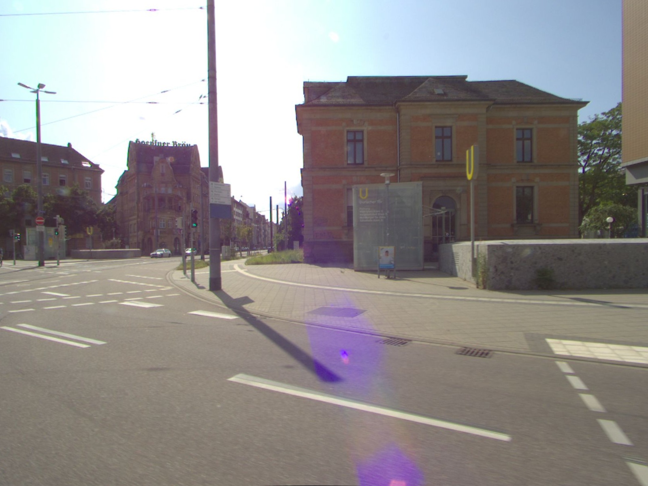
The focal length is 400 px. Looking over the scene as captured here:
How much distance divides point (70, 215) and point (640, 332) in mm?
71852

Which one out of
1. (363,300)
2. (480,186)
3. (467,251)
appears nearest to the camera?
(363,300)

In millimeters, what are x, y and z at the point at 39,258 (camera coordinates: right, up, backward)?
(-37322, -1921, -50759)

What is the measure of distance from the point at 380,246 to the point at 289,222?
59.4m

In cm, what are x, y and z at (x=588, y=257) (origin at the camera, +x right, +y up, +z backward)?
(771, -41, -1190)

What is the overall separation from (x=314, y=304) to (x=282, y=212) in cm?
6364

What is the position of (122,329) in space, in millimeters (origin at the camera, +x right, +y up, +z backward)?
(-3897, -1599, -7516)

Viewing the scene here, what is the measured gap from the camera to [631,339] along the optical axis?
673 centimetres

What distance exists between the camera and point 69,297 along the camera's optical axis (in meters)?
12.0

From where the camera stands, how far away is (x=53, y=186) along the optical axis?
224 ft

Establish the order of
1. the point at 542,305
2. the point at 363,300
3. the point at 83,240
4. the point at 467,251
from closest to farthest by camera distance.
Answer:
the point at 542,305 < the point at 363,300 < the point at 467,251 < the point at 83,240

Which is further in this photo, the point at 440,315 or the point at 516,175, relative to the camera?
the point at 516,175

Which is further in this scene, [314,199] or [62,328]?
[314,199]

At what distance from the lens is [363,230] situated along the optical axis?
20089mm

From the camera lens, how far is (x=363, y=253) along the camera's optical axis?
20.1 m

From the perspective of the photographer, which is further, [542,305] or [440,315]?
[542,305]

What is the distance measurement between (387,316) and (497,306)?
113 inches

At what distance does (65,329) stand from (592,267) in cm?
1357

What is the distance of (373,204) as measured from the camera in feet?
65.8

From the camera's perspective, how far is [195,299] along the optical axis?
476 inches

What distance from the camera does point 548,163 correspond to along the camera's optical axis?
29.5 metres

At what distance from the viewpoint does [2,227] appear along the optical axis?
57.4 metres

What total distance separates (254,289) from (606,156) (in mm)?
57920
